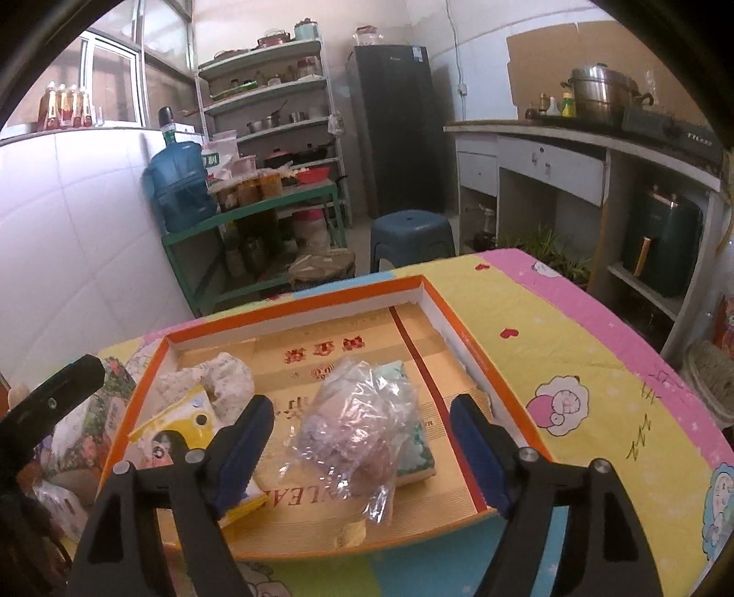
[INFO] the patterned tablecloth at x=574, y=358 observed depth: 20 cm
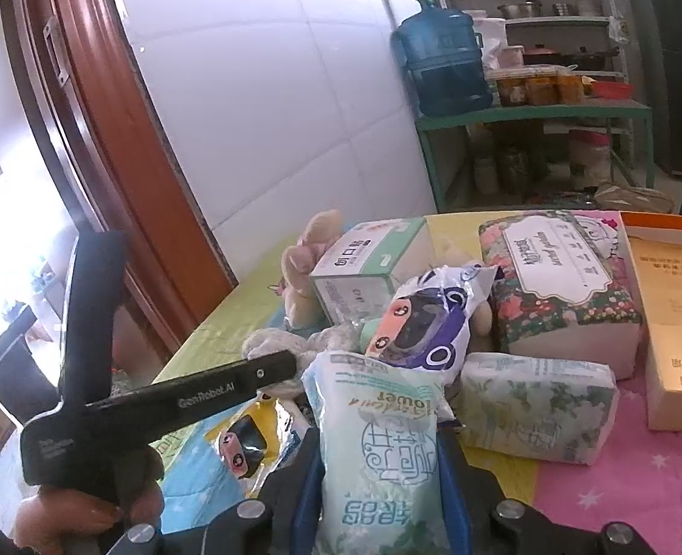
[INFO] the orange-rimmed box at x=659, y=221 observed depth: 26 cm
